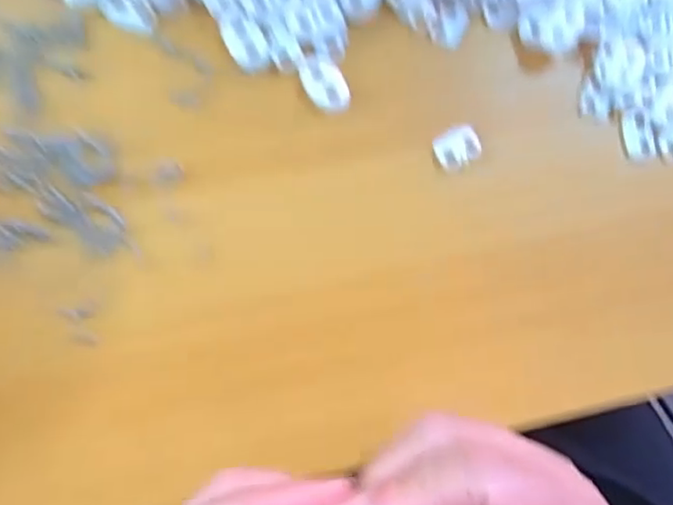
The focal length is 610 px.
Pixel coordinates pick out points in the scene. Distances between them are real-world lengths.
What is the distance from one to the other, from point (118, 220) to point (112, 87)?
53 mm

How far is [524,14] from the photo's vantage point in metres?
0.246

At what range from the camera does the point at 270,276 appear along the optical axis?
23.9 centimetres

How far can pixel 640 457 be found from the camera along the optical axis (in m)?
0.317

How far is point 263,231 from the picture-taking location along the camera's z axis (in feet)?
0.787

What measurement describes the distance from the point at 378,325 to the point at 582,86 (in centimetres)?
13.3

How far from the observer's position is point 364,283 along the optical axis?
242 millimetres

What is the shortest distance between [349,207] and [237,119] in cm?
5.6

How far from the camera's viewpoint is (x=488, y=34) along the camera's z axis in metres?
0.251

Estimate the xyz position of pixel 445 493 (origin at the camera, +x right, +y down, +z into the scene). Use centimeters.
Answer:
(2.8, 6.1, 15.6)

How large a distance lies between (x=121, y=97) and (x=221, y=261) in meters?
0.077

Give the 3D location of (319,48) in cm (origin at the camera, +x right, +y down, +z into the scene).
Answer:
(-0.7, -8.2, 24.5)

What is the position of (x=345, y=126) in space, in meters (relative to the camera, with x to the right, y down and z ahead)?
(0.004, -0.051, 0.246)

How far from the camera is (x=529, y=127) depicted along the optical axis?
0.249 m

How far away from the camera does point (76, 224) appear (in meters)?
0.243

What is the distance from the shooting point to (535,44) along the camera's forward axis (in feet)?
0.809

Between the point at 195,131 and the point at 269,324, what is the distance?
81mm

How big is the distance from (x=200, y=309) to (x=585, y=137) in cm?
17.3
